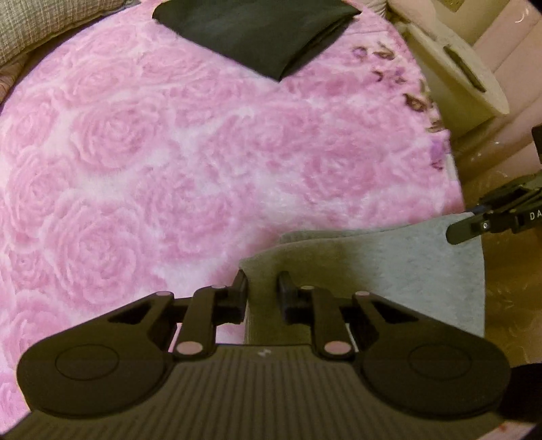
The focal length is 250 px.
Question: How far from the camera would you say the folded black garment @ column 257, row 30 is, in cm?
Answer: 27.0 centimeters

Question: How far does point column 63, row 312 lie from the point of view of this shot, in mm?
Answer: 173 millimeters

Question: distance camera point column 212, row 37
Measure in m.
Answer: 0.278 meters

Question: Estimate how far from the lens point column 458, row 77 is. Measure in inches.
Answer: 16.5 inches

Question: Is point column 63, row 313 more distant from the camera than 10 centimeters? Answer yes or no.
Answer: yes

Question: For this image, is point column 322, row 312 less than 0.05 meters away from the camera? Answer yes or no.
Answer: no

